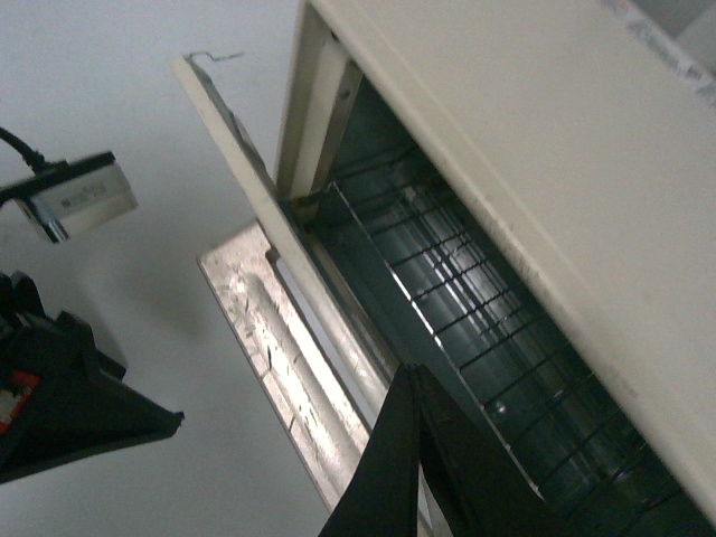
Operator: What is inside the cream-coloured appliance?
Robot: A wire rack
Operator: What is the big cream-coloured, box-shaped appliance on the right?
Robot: A toaster oven
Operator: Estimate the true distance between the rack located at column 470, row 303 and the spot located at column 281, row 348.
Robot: approximately 21.7 cm
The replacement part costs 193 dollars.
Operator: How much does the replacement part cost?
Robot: The replacement part costs 193 dollars.
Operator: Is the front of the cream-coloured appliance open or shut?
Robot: Open
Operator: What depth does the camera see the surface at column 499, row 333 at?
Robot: approximately 32.9 cm
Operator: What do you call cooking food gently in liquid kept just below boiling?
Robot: Simmering
